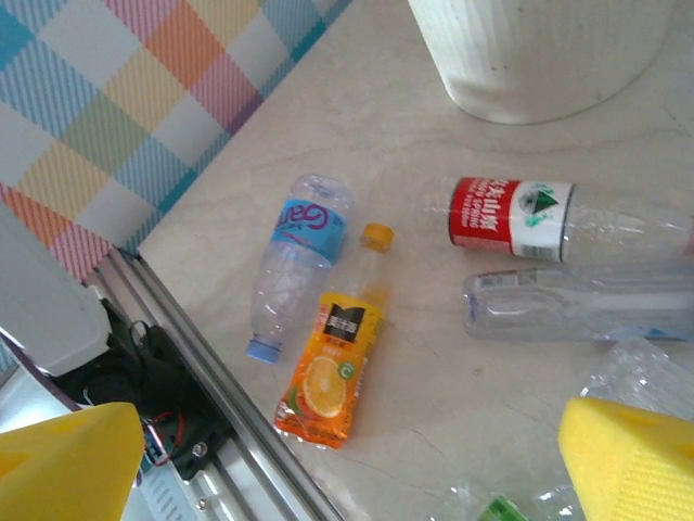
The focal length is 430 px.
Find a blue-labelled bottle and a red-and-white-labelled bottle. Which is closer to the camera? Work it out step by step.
Blue-labelled bottle: pixel (292, 261), depth ≈ 42.0 cm
Red-and-white-labelled bottle: pixel (515, 218), depth ≈ 33.2 cm
Comparison: 33.2 < 42.0
Answer: red-and-white-labelled bottle
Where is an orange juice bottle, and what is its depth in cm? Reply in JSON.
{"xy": [331, 369], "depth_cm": 35.1}
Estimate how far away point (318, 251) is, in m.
0.419
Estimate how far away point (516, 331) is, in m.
0.330
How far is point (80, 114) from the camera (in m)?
0.572
